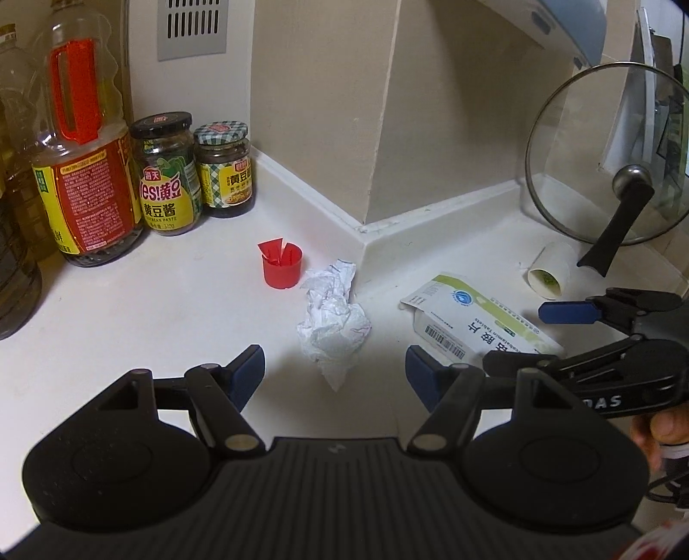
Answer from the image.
Depth comparison between the spot at <407, 390> and the spot at <513, 305>: which is farther? The spot at <513, 305>.
Okay, the spot at <378, 442> versus the spot at <338, 16>: which one's closer to the camera? The spot at <378, 442>.
From where the camera is, is the spot at <468, 369> the more distant one compared to the spot at <358, 373>? Nope.
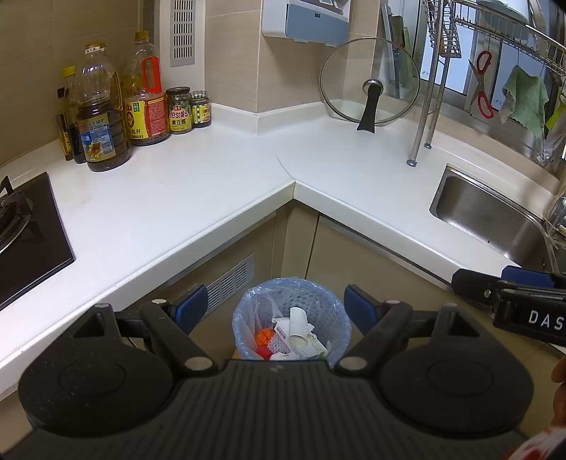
Depth comparison between the spot at <256, 112> and the spot at <82, 297>: which is farther? The spot at <256, 112>.
Okay, the spot at <104, 128> versus the spot at <140, 225>: which one's closer to the camera? The spot at <140, 225>.
From where the camera is, is the spot at <216, 12> the more distant one compared to the spot at <169, 340>? Yep.
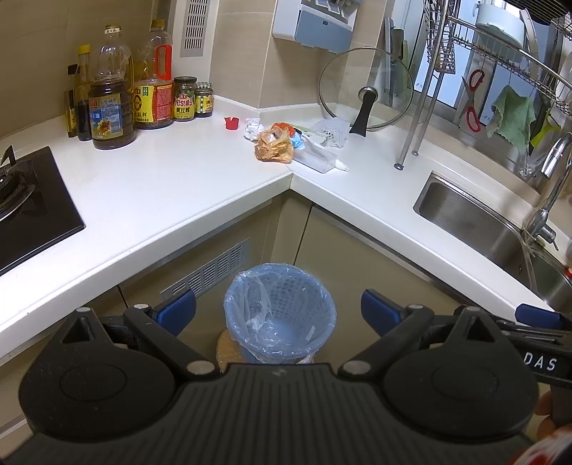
Depth comparison between the spot at <198, 296> and the spot at <196, 356>: which is farther? The spot at <198, 296>.
Okay, the spot at <366, 355> versus the spot at <141, 39>: which one's closer to the camera? The spot at <366, 355>.
From where the camera is, is the spot at <90, 314> the more distant one compared to the spot at <55, 157>? Nope.
